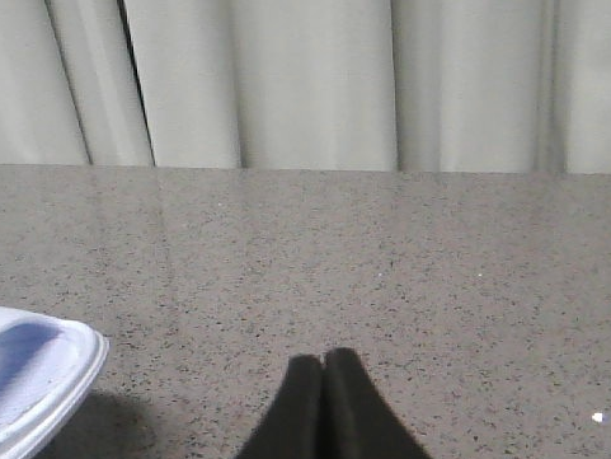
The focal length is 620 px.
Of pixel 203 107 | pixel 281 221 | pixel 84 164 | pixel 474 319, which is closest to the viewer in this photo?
pixel 474 319

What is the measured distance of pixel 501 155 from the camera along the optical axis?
0.605m

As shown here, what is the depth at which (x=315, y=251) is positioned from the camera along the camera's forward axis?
49.8 cm

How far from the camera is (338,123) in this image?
2.038ft

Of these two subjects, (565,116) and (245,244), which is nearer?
(245,244)

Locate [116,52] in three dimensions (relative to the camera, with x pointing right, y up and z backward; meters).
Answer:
(-0.186, 0.174, -0.623)

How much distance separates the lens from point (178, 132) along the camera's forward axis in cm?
65.1

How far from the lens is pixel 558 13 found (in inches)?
21.89

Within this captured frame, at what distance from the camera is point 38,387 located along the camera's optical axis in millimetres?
267

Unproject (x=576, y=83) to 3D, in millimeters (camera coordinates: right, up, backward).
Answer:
(251, 136, -574)

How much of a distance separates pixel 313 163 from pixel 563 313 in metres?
0.324

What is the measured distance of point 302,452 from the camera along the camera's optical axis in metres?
0.080

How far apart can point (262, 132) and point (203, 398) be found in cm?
36.0

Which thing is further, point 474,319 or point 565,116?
point 565,116

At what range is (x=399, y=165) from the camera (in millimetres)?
640

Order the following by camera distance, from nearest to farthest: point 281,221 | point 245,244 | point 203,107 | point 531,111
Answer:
point 245,244 → point 281,221 → point 531,111 → point 203,107

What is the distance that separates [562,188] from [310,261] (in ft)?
0.843

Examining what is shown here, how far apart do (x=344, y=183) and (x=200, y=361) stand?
0.280 m

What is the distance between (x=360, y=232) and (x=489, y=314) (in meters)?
0.147

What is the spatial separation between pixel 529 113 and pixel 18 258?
1.543 ft

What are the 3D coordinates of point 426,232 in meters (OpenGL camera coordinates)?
(0.101, -0.002, -0.514)

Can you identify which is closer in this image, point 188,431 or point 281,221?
point 188,431

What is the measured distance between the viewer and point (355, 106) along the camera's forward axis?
0.606 metres
